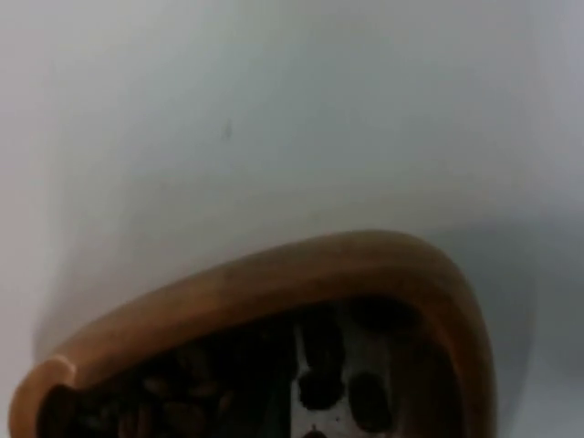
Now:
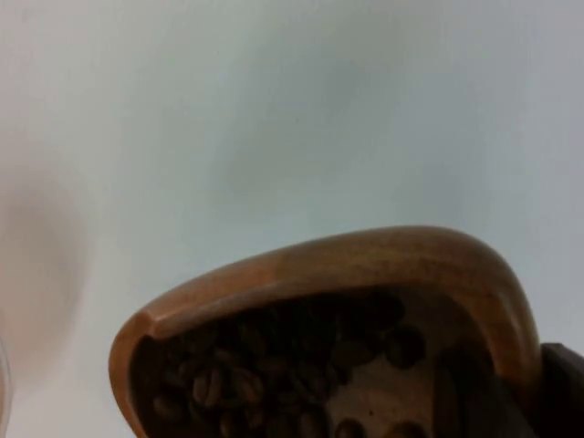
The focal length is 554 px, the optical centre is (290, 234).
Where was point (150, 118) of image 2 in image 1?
out of view
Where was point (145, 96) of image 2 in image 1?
out of view
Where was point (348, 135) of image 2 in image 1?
[366, 149]
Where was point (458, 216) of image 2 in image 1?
out of view
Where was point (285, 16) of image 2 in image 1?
out of view
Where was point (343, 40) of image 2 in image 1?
out of view
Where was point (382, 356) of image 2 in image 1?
moved
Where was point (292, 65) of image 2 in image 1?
out of view
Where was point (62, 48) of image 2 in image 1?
out of view
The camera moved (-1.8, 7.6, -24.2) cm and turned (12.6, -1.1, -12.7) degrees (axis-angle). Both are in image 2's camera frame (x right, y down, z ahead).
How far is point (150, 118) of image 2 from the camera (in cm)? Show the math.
Match in image 1: out of view, so can't triangulate
Depth by eye ≈ 36.2 cm
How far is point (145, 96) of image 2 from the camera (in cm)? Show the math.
Match in image 1: out of view, so can't triangulate
Depth by eye ≈ 36.3 cm
